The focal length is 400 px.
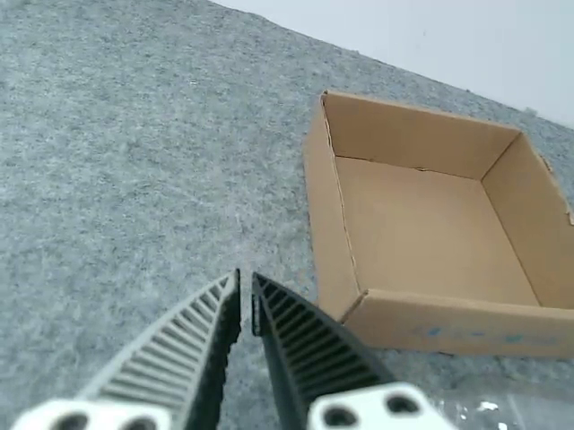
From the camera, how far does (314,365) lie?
89 mm

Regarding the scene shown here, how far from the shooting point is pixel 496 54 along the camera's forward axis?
18.36 inches

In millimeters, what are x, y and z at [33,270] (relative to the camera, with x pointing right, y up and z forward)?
(-141, -29, 227)

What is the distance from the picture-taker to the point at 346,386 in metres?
0.081

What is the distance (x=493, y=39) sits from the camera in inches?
17.95

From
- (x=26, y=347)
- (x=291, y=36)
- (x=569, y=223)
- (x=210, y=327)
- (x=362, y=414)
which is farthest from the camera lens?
(x=291, y=36)

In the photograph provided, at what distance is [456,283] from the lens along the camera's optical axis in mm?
303

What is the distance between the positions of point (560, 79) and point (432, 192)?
25.3 cm

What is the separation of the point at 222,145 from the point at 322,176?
91 millimetres

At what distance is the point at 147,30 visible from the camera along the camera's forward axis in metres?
0.388

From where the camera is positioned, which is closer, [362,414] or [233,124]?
[362,414]

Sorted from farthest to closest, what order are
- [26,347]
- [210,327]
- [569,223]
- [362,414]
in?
[569,223] → [26,347] → [210,327] → [362,414]

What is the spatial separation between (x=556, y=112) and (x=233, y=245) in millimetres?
453

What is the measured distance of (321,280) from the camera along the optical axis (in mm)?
259

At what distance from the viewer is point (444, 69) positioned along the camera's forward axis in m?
0.495

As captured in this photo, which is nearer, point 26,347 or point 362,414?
point 362,414

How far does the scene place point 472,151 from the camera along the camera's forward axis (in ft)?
1.182

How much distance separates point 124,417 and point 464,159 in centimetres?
36.4

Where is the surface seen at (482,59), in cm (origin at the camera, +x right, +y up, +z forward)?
(22.9, 18.6, 47.5)

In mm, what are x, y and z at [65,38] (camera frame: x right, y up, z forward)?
(-192, 157, 353)

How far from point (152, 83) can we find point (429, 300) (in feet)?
0.916

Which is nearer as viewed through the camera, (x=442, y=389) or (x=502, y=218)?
(x=442, y=389)

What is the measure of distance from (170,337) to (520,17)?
1.644ft
